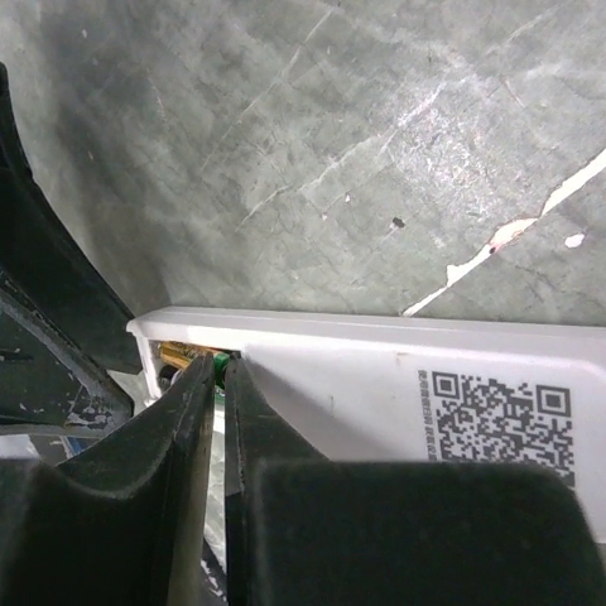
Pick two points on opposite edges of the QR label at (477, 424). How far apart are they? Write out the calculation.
Physical size ~ 2.7 cm
Endpoints: (425, 418), (572, 437)
Size in the image = sqrt((572 - 425)**2 + (437 - 418)**2) = 148 px
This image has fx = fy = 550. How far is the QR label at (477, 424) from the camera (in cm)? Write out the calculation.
Distance from the camera = focal length * physical size / size in the image = 550 * 2.7 / 148 = 10.0 cm
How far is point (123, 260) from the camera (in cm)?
22.3
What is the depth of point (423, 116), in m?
0.120
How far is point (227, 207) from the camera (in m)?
0.170
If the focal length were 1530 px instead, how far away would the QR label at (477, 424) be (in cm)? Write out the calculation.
Distance from the camera = focal length * physical size / size in the image = 1530 * 2.7 / 148 = 27.9 cm
